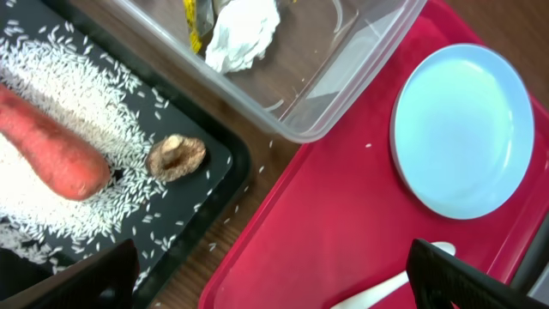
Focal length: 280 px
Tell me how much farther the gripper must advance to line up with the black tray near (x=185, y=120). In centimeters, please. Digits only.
15.9
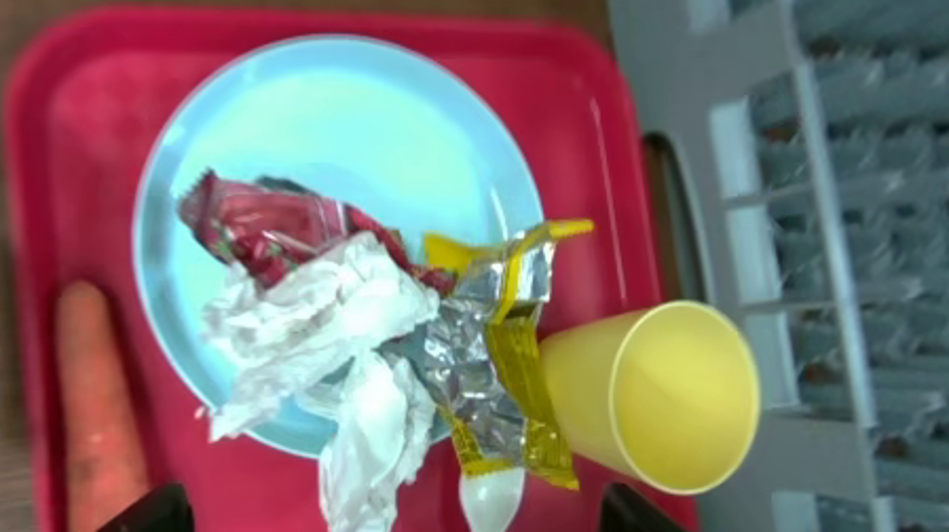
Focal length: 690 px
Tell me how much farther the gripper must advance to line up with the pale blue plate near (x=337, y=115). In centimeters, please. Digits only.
24.6
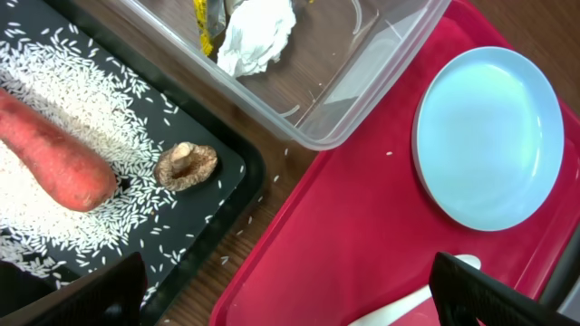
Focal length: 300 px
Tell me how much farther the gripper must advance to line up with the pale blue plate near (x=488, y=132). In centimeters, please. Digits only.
22.7
